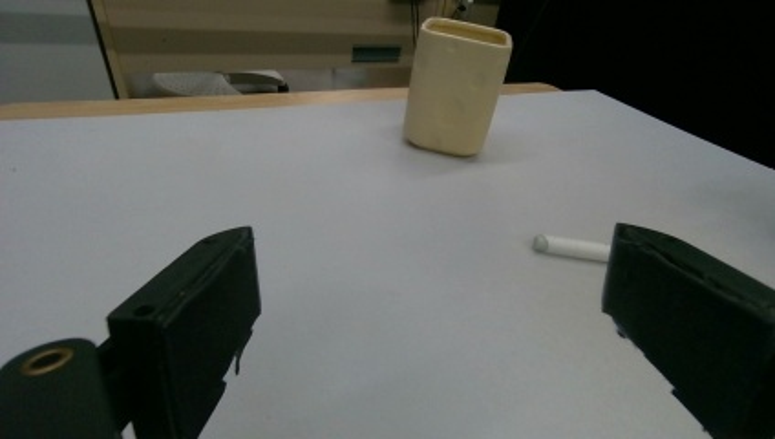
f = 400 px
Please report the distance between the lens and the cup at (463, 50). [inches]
13.1 in, roughly.

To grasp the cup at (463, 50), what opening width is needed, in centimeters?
About 7.9 cm.

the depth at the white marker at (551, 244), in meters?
Its depth is about 0.291 m.

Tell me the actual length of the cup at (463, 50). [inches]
I'd guess 5.1 in.

